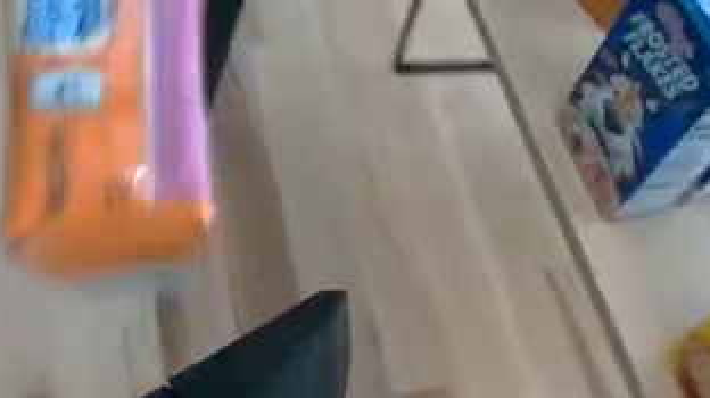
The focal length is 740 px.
Input: The spot at (310,255) is how far from the spot at (581,312) in inches? Answer in a sentence.
Output: As the crow flies, the spot at (581,312) to the spot at (310,255) is 7.9in.
Input: closer to camera: the spot at (110,310) or the spot at (401,219)? Answer in a sentence.
Output: Comparing the spot at (110,310) with the spot at (401,219), the nearer to the camera is the spot at (110,310).
Input: Range to the spot at (262,62) in inches? Answer in a sentence.
Output: The spot at (262,62) has a depth from the camera of 23.5in.
Input: Measure how much further back the spot at (417,289) is relative to the spot at (640,305). Answer in inches. Answer in a sentence.
Output: Behind the spot at (640,305), at a greater camera distance, sits the spot at (417,289), by 5.9in.
Input: What's the spatial distance between the spot at (401,219) and the spot at (417,289) in inches? Answer in a sentence.
Output: From the spot at (401,219) to the spot at (417,289) it is 2.2in.
Input: What's the camera's distance to the spot at (310,255) in inches? Answer in a sentence.
Output: From where the picture was taken, the spot at (310,255) is about 20.1in away.
